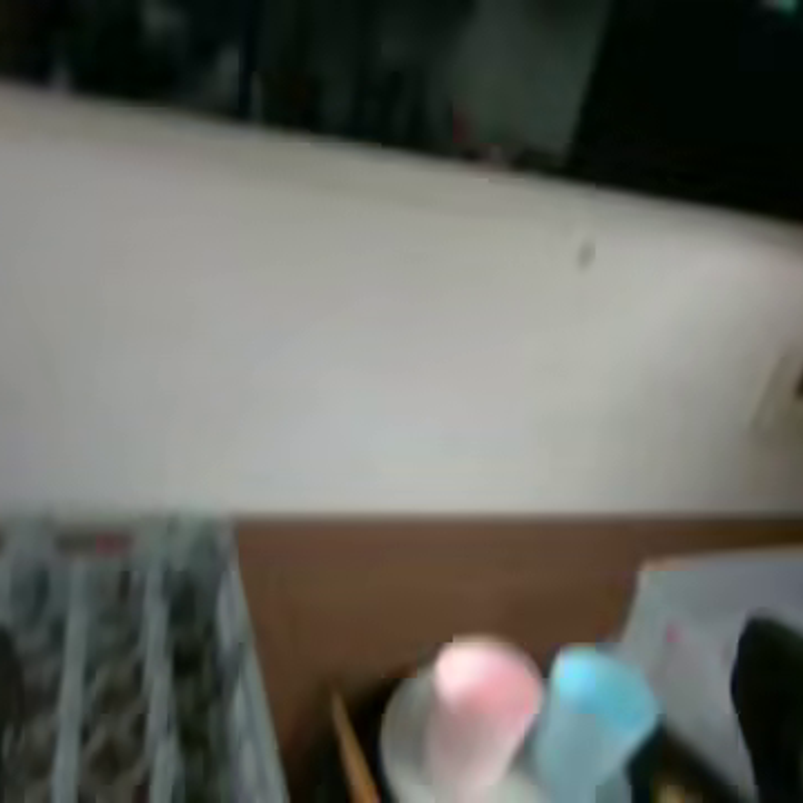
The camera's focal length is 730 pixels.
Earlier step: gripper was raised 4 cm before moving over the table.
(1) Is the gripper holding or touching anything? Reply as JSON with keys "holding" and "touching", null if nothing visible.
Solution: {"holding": null, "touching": null}
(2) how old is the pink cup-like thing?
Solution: Can't tell from a photo.
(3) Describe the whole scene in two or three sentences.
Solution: A blurry view of a brown surface against a pale wall, with a dark area above the wall. Near the bottom are a pink and a light blue cup-like object by something round and white, with a thin orange-brown stick to their left. A grey rack-like item with compartments is at the left, and a pale flat-looking item is at the right.
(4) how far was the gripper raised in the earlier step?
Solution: 4 cm
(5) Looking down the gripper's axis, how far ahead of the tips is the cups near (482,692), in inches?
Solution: 11.2 inches
